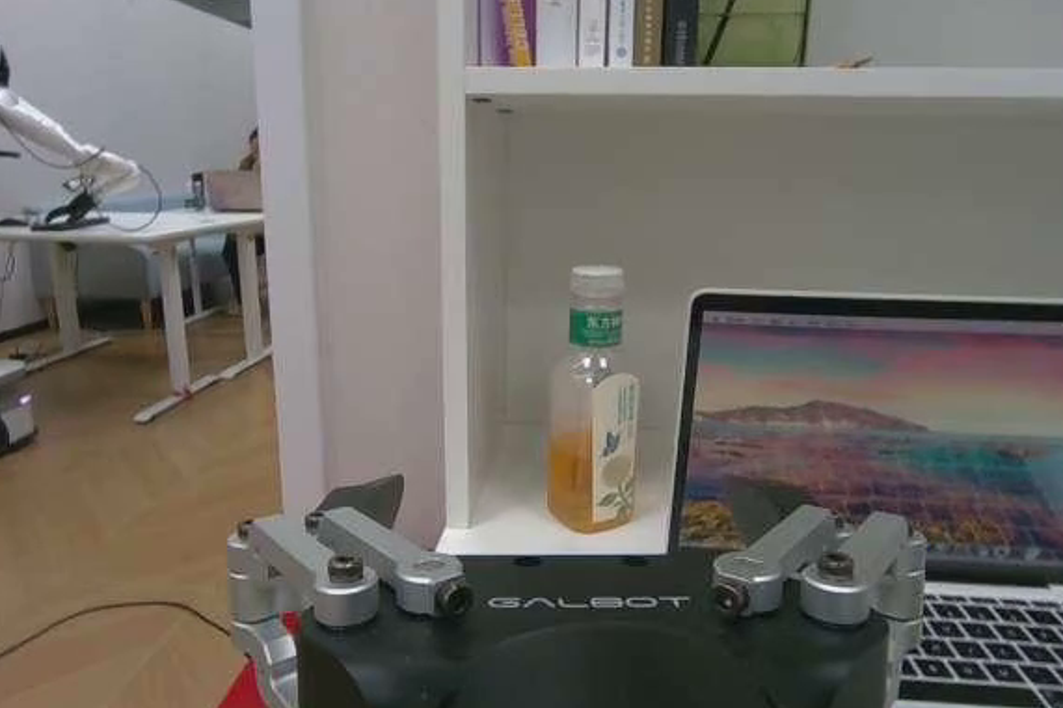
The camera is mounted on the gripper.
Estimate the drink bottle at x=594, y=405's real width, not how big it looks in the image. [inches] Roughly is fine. 3
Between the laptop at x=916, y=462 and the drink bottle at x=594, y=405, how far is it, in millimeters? 214
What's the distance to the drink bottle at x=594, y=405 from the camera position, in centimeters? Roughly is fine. 54
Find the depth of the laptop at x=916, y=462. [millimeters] 455
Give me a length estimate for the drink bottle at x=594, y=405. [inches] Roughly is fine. 8
